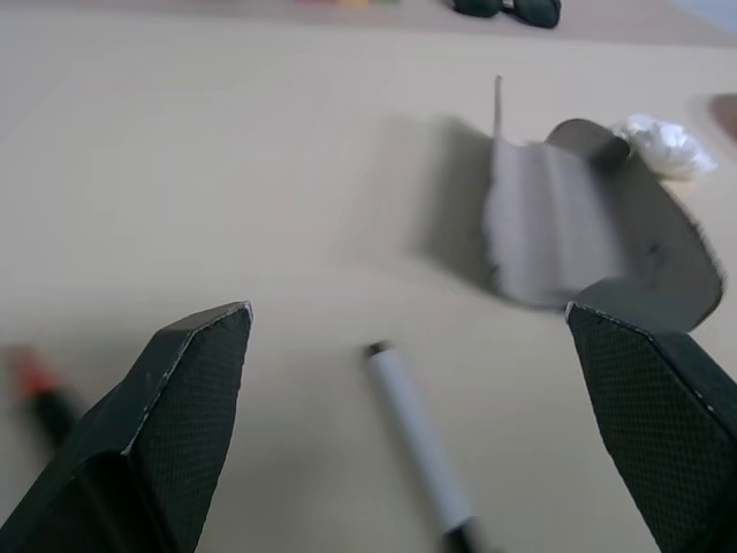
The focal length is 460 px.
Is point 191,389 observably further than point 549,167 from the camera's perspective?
No

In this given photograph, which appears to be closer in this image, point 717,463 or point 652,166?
point 717,463

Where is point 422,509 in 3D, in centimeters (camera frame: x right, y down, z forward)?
(1.6, 7.1, 13.9)

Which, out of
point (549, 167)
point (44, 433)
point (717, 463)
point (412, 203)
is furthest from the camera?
point (549, 167)

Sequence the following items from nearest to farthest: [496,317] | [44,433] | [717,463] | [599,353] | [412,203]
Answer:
[717,463] < [599,353] < [44,433] < [496,317] < [412,203]

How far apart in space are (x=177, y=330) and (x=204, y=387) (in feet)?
0.035

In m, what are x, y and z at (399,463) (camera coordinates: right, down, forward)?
(0.010, 0.060, 0.147)

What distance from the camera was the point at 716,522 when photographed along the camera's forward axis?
61 millimetres

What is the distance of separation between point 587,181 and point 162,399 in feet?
1.005

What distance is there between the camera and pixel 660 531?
70mm

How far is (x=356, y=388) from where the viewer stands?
163 mm

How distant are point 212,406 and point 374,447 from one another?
0.274 ft

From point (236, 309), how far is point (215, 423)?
25mm

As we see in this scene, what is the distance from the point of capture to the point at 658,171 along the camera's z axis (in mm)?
316

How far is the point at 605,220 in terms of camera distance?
0.273m

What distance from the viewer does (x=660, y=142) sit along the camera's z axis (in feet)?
1.058

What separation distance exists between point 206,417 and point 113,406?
0.057ft

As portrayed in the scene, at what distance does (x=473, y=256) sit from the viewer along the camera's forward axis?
0.227 meters

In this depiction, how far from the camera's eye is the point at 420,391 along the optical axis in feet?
0.547

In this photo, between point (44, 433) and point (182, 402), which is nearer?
point (182, 402)

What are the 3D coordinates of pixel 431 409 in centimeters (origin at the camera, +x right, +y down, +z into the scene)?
(2.2, 4.7, 16.2)

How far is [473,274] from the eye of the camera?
217mm

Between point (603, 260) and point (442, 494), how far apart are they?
0.544 feet
